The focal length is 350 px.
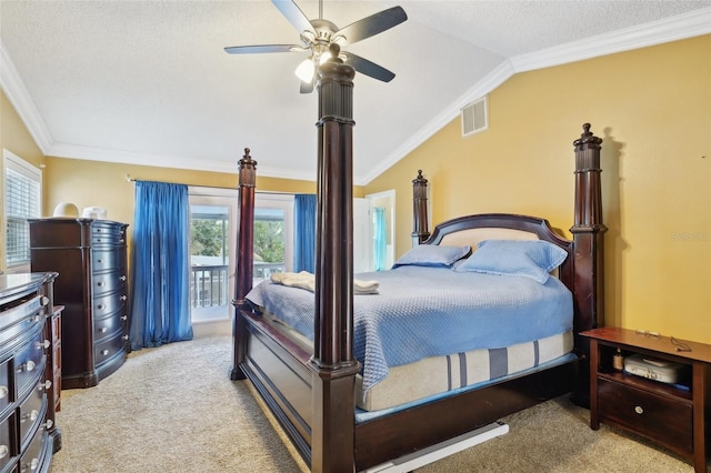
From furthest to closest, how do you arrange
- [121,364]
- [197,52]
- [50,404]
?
[121,364], [197,52], [50,404]

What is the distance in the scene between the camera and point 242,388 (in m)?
2.91

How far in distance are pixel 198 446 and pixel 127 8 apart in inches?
113

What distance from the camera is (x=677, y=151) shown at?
2.38 metres

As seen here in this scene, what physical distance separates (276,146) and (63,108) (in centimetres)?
204

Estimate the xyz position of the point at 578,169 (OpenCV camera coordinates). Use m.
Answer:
(1.71, -0.52, 2.67)

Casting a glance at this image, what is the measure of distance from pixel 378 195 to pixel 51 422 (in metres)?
4.36

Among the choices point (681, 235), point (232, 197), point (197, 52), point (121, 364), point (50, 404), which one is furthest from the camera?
point (232, 197)

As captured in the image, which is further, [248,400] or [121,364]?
[121,364]

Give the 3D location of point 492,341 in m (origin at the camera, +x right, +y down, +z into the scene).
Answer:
(0.79, 0.61, 2.01)

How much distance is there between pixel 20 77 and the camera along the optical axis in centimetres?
277

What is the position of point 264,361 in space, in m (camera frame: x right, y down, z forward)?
(-0.65, 0.89, 2.49)

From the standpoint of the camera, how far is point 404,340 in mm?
1689

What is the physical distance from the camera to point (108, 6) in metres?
2.31

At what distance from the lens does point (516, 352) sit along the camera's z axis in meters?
2.15

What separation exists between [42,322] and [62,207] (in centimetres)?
181

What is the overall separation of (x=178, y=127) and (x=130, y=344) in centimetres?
248

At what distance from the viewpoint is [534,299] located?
7.54 feet

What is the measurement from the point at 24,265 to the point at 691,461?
517 centimetres

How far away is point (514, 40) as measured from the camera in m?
2.86

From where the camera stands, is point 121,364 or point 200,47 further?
point 121,364

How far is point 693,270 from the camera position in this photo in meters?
2.31

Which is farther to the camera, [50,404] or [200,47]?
[200,47]
